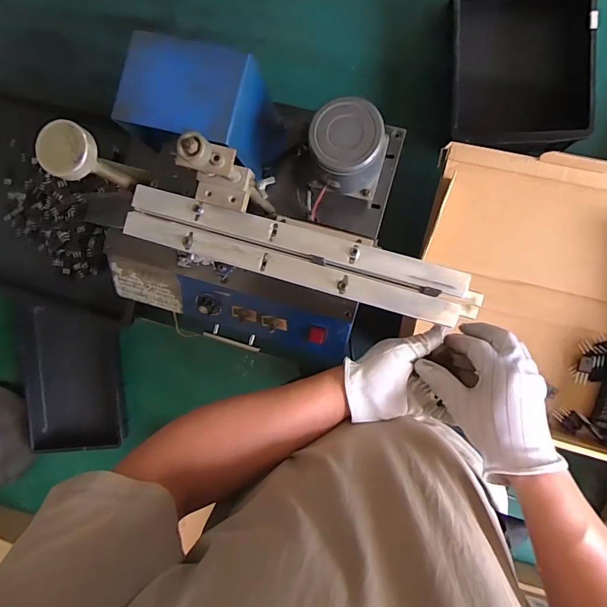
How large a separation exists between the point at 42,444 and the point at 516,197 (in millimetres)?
1703

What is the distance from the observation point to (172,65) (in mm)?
425

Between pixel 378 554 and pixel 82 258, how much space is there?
0.734 m

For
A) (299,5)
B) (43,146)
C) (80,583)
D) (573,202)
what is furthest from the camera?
(299,5)

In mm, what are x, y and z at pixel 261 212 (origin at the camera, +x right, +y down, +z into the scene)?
(-51, -112, 495)

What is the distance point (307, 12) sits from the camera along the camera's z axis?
0.738 metres

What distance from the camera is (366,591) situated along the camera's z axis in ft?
0.801

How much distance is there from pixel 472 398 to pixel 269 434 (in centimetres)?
19.6

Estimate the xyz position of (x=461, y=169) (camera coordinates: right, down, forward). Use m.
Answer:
(0.224, -0.190, 0.573)

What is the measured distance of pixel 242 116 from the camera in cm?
42.6

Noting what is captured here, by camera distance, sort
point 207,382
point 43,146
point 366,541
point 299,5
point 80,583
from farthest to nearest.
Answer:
point 207,382 > point 299,5 > point 43,146 > point 366,541 > point 80,583

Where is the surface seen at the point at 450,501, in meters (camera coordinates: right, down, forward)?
(0.126, 0.169, 0.346)

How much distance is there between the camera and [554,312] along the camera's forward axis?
22.06 inches

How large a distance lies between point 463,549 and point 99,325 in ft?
4.974

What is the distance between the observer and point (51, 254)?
786mm

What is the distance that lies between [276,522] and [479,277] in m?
0.443

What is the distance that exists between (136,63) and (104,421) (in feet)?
4.632

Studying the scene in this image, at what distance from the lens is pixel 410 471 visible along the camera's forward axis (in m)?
0.366

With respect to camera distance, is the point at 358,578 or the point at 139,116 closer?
the point at 358,578

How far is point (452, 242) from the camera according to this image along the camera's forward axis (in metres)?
0.585

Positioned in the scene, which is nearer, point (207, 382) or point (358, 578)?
point (358, 578)

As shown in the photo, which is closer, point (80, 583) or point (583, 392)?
point (80, 583)

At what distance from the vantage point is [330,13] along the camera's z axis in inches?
28.85
